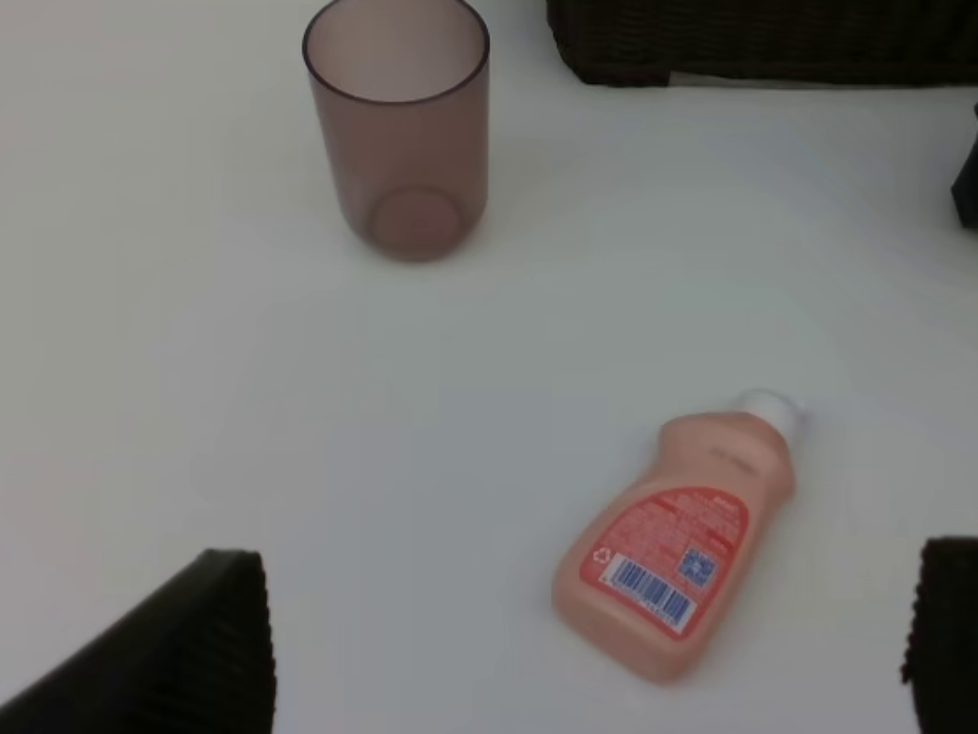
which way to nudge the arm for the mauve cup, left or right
left
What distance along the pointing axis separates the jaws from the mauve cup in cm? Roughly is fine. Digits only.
34
